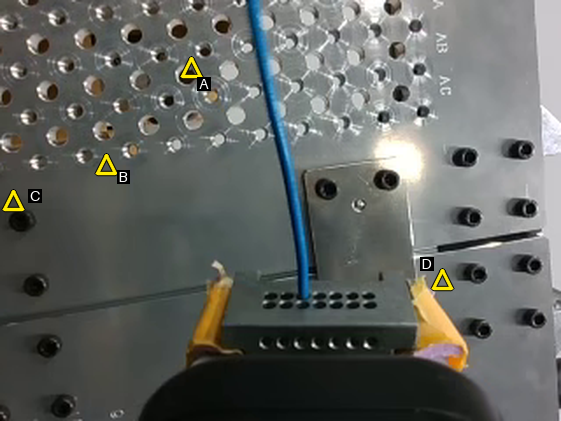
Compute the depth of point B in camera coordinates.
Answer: Roughly 0.247 m from the viewpoint.
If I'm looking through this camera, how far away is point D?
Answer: Somewhere near 0.268 m.
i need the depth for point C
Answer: Depth: 0.246 m.
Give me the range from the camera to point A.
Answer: Maybe 0.245 m.
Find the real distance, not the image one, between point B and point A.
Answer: Just about 0.059 m.
